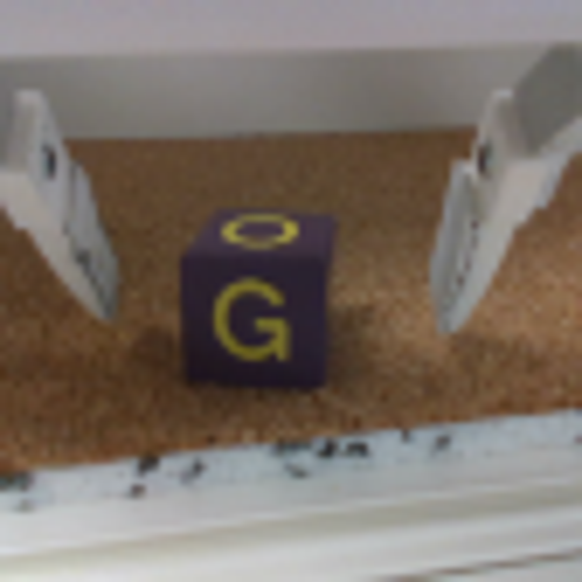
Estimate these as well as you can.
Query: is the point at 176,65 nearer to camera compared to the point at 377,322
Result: no
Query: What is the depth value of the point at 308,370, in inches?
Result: 7.1 inches
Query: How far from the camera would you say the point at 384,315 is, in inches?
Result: 8.8 inches
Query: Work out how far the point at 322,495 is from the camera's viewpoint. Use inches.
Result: 6.6 inches
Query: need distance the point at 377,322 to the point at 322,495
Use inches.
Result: 2.6 inches
